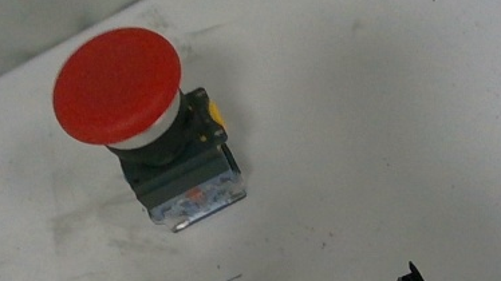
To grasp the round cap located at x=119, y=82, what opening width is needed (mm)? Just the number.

38

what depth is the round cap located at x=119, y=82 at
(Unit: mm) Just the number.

149

